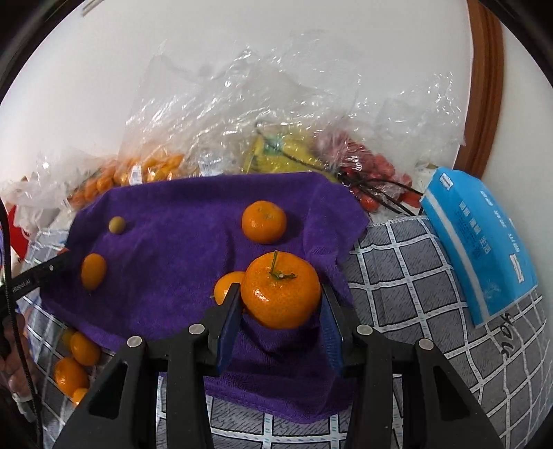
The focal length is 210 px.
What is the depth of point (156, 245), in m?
0.211
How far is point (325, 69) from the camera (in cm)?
24.8
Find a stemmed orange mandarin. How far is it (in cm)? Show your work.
Location: (281, 289)
Endpoints: (246, 273), (316, 308)
Apparent span = √((316 - 246)² + (308 - 273)²) = 78 px
Actual span ≈ 4.1 cm
Distance = focal length · actual span / apparent span = 210 · 4.1 / 78 = 11.0 cm
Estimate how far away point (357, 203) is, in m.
0.204
